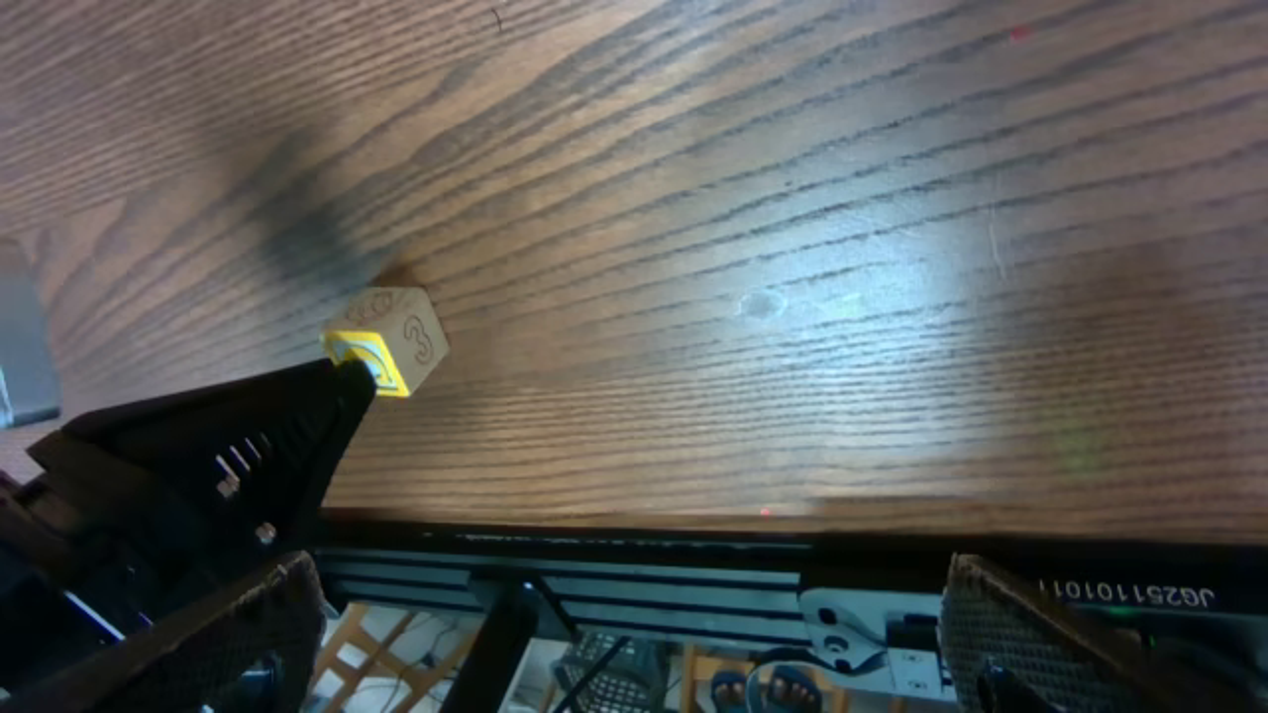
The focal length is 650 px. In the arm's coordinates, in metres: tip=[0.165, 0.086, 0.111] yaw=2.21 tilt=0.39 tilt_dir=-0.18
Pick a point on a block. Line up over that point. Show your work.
Block: at (385, 333)
Spot straight below the gripper: (753, 218)
Error right in the image: about -0.118 m
Error up in the image: about -0.050 m
Image right, in the arm's axes = (cos(yaw), sin(yaw)) = (cos(2.21), sin(2.21)) = (-0.597, 0.803)
Image up, in the arm's axes = (-sin(yaw), cos(yaw)) = (-0.803, -0.597)
Move = error right * image right + error up * image up = -0.118 * (-0.597, 0.803) + (-0.050) * (-0.803, -0.597) = (0.111, -0.065) m
Target = tip + move = (0.165, 0.086) + (0.111, -0.065) = (0.276, 0.021) m
Distance to move = sqrt(0.111^2 + (-0.065)^2) = 0.129 m
Lined up to begin with (within 0.02 m)? 0.129 >= 0.02, so no
